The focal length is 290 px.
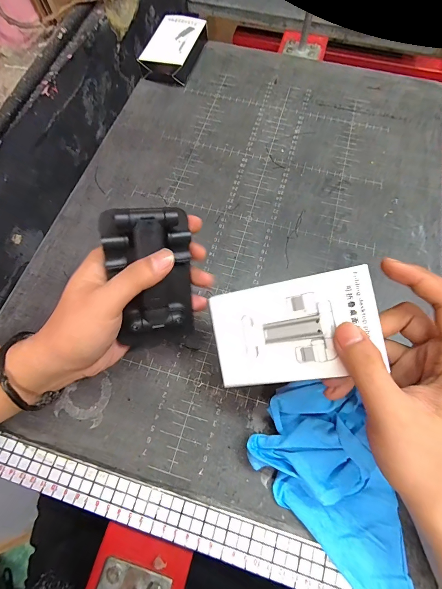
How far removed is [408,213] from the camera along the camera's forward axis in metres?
0.36

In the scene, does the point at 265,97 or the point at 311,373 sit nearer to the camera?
the point at 311,373

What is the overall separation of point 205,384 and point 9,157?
2.051 ft

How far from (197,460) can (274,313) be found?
0.15 m

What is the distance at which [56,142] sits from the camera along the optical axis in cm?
68.3

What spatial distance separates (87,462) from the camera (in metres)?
0.26

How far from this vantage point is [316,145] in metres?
0.40

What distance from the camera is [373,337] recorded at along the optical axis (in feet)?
0.61

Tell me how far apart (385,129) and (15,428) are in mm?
566

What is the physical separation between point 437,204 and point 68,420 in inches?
18.84

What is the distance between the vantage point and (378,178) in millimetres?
379

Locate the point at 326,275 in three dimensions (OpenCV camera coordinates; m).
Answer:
(0.071, -0.012, 0.196)

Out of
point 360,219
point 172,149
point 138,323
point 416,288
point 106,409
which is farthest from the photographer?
point 172,149

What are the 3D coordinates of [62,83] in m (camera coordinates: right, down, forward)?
(-0.357, -0.473, 0.659)

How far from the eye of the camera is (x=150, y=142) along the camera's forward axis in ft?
1.32

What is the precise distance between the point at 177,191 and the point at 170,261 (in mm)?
200

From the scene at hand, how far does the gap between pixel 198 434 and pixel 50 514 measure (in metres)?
0.43

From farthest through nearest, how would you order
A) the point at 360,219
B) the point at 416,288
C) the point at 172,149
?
the point at 172,149, the point at 360,219, the point at 416,288

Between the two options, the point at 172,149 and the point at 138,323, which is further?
the point at 172,149

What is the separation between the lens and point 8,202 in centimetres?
61.2

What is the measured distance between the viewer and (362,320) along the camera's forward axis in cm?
18.7

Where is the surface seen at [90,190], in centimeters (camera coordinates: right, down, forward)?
(-16.5, -13.1, 36.9)

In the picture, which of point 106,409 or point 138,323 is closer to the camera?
point 138,323
